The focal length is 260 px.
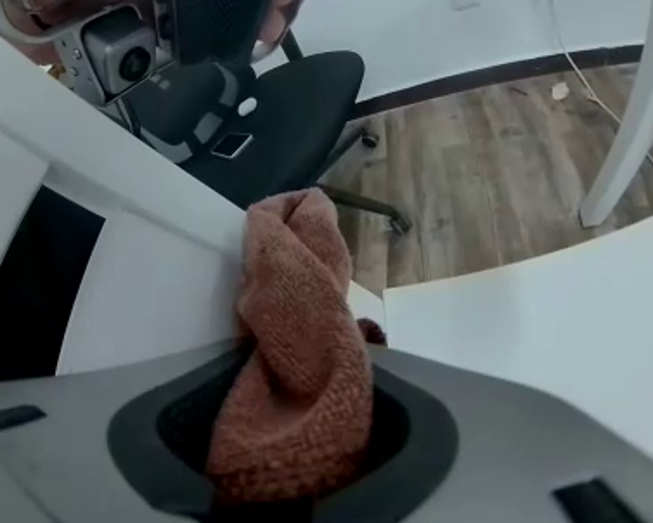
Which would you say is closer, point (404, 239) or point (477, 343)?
point (477, 343)

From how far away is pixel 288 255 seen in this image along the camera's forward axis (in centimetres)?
9.7

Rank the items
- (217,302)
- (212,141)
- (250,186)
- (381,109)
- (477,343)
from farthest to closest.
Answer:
1. (381,109)
2. (212,141)
3. (250,186)
4. (477,343)
5. (217,302)

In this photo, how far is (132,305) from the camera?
0.264ft

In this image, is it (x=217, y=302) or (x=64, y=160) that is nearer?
(x=64, y=160)

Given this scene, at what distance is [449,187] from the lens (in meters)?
0.778

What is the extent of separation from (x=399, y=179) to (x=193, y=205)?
0.863 m

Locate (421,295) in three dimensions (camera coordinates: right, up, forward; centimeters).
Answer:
(10.8, -4.0, 29.9)

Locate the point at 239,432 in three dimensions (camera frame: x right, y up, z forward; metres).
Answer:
(-0.024, -0.051, 0.070)

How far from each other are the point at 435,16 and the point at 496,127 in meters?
0.424

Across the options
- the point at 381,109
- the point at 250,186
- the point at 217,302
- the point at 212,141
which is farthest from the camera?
the point at 381,109

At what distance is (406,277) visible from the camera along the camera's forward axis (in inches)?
29.65

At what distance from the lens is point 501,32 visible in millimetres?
588

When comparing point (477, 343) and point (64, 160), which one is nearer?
point (64, 160)

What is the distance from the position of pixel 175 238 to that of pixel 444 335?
10.87 inches

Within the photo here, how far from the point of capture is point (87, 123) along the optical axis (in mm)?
60

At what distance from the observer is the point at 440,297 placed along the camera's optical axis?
11.38 inches

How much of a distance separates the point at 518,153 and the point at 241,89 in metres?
0.935

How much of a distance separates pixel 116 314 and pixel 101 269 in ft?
0.055

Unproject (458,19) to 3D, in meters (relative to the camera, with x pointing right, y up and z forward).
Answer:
(0.463, 0.743, 0.583)

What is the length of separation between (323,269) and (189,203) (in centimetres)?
6.4

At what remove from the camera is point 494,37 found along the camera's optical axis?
611 millimetres

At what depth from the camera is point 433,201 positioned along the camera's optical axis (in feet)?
2.587
